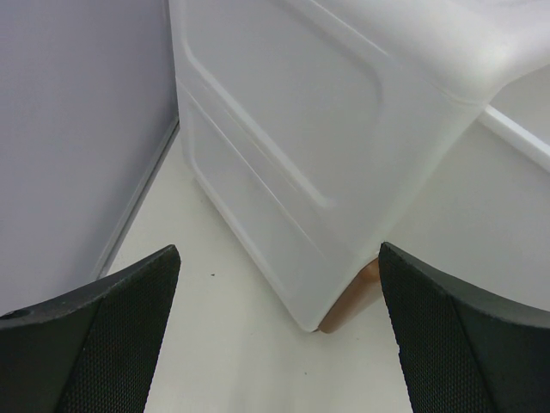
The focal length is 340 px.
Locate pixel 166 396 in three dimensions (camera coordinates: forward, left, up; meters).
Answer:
(0.460, 0.156, -0.260)

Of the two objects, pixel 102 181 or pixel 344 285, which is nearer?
pixel 344 285

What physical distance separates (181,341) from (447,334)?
0.496 metres

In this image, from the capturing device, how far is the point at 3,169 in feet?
1.201

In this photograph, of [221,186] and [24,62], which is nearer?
[24,62]

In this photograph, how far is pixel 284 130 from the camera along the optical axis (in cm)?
31.5

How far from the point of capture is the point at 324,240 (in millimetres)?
334

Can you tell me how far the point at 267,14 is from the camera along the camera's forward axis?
0.876 ft

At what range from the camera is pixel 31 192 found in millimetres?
415

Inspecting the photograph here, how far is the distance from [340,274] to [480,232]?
0.461ft

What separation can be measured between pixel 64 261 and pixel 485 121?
22.34 inches

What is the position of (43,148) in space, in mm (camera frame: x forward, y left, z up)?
(418, 297, 74)

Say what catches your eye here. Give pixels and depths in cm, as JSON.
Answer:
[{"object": "grey wall", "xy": [77, 138], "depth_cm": 47.7}]

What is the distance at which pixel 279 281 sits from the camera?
476mm

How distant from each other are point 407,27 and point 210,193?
0.440 meters

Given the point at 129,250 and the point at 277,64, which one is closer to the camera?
the point at 277,64

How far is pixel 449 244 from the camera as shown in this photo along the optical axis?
0.831ft

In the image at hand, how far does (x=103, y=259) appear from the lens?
585mm
